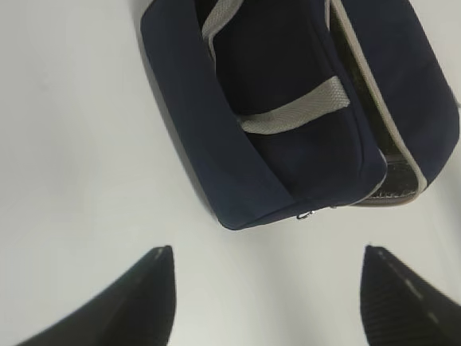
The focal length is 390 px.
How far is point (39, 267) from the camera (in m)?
0.349
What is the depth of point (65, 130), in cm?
37.1
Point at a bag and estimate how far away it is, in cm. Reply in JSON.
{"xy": [310, 100], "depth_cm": 26.1}
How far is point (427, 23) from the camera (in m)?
0.599
